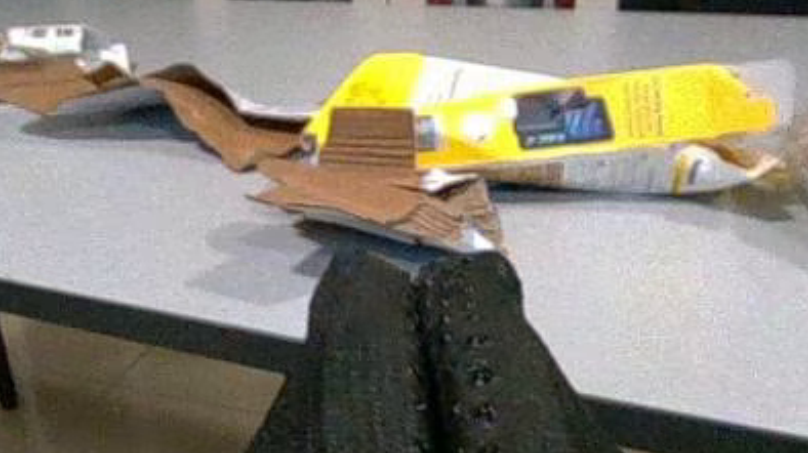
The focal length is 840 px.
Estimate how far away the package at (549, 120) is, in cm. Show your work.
True span ≈ 4.9 cm
Edges: (548, 185), (550, 78)
Apparent span = √((550 - 548)² + (185 - 78)²) = 107 px
Depth = focal length · true span / apparent span = 840 · 4.9 / 107 = 38.5 cm
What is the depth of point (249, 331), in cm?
29.2
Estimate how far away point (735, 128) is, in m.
0.358
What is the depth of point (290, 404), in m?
0.070
